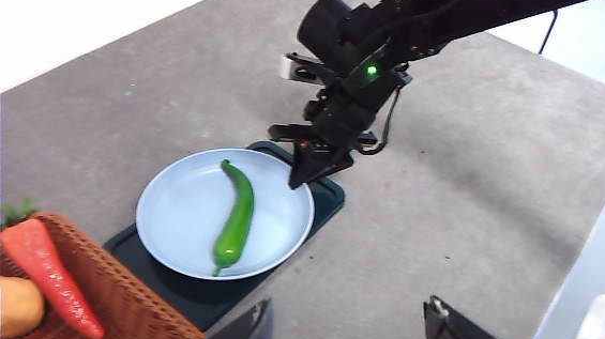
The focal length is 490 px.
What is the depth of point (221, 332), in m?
0.11
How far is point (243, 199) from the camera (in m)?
0.60
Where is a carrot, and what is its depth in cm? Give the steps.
Pixel: (27, 242)
Edge pixels: (17, 224), (77, 330)
Span in the image = sqrt((77 - 17)^2 + (330 - 224)^2) = 122 px
Physical span ≈ 11.8 cm
Distance from the camera = focal length * physical span / span in the image = 490 * 11.8 / 122 = 47.4 cm
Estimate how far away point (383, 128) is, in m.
0.74
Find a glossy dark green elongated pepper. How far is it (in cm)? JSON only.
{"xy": [229, 244], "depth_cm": 55.2}
